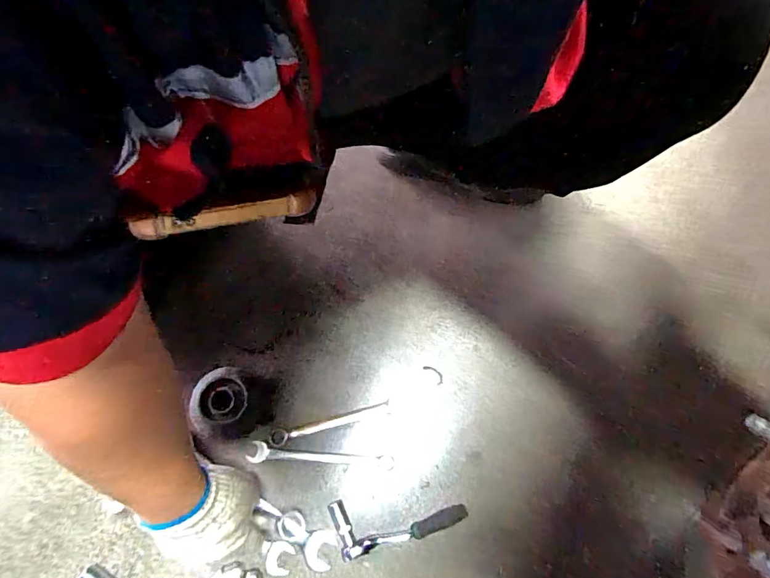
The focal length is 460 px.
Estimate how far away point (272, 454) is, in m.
0.575
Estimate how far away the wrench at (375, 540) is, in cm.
55.6
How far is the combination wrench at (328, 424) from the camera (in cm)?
58.6
